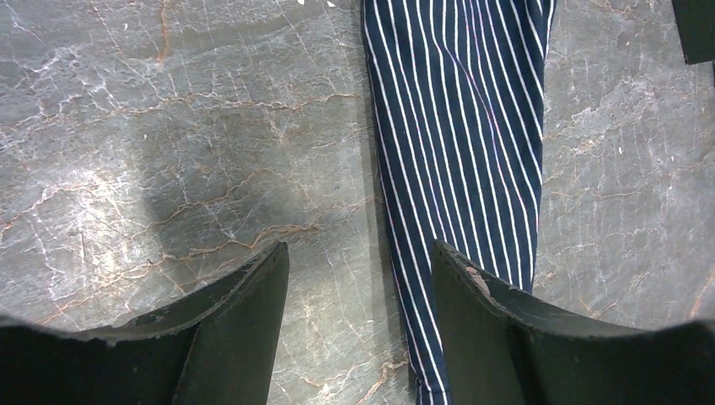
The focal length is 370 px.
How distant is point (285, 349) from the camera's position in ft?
0.55

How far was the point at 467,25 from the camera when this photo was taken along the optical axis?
17.3cm

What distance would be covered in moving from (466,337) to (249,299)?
5.9 cm

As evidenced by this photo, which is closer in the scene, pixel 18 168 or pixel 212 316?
pixel 212 316

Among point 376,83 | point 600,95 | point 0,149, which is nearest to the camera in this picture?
point 0,149

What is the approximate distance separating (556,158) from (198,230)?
8.49 inches

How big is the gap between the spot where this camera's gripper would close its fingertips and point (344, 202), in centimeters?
3.2

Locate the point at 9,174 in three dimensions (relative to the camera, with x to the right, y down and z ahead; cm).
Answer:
(-11.8, -1.0, 12.1)

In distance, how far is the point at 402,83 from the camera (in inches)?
6.51

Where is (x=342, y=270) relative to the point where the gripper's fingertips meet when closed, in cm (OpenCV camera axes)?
(-0.8, 1.4, 2.8)

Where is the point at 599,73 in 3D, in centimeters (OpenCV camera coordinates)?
(16.1, -8.8, 24.5)

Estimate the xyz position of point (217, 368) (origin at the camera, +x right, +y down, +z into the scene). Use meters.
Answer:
(-0.030, 0.034, 0.075)

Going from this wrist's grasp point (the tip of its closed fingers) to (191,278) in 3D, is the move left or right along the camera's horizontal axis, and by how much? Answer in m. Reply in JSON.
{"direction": "left", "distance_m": 0.068}

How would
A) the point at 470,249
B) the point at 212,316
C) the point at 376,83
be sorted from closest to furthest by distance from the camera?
the point at 212,316 → the point at 376,83 → the point at 470,249

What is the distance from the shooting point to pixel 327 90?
0.16 m

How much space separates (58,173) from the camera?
126 mm

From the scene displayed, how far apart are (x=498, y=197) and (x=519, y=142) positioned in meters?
0.03

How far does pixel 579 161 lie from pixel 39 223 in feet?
0.94

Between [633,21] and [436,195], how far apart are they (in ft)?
0.70

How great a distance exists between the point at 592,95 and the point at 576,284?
13.1 centimetres

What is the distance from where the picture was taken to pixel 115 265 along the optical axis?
136 millimetres

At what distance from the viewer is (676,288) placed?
1.052ft

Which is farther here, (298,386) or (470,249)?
(470,249)

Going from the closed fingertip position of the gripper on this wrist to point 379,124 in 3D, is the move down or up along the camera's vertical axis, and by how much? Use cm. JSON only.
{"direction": "up", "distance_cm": 5.6}

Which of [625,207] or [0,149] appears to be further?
[625,207]

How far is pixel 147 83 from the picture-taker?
0.441 ft

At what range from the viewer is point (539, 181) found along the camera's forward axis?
0.675 feet
